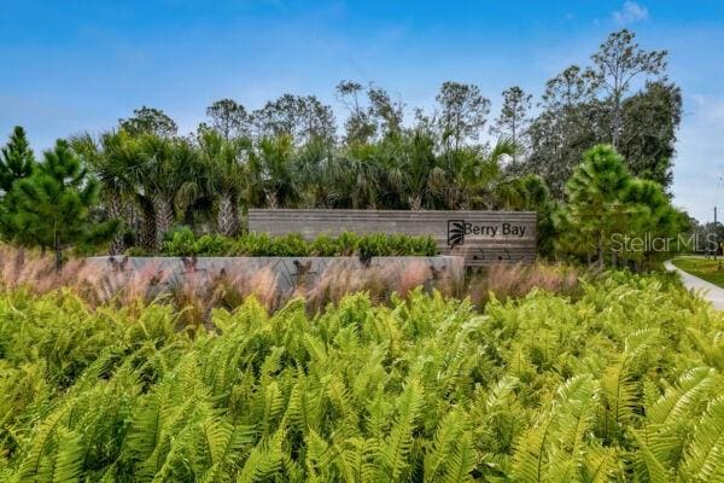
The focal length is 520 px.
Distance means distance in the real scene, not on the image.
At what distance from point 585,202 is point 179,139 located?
15.4 m

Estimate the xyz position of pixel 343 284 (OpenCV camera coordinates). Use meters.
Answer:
(-0.19, 0.43, 5.20)

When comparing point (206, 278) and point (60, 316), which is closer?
point (60, 316)

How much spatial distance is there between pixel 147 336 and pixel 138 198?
62.5ft

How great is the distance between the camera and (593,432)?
1448 millimetres

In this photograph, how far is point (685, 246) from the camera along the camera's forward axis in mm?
14562

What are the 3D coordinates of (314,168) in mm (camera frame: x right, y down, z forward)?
(-1652, -2530, 17984)

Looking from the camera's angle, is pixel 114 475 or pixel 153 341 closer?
pixel 114 475

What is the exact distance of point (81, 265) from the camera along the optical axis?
6.88 metres

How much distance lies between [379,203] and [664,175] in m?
26.2

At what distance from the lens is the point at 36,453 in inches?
39.9

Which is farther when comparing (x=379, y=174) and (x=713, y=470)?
(x=379, y=174)

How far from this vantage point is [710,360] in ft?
6.77

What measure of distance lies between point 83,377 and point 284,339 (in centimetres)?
82

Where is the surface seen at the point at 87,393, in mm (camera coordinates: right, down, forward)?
(-699, 386, 1321)

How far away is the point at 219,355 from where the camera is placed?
1.75 m

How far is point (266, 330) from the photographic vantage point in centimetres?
235

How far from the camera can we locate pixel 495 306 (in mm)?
3291

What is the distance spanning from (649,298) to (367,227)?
450 inches

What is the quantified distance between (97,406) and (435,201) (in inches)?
673

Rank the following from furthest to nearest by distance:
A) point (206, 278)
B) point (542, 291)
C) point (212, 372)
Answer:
point (206, 278) > point (542, 291) > point (212, 372)

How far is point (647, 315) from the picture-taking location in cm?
290

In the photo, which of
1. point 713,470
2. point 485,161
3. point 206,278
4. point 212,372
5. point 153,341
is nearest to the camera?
point 713,470
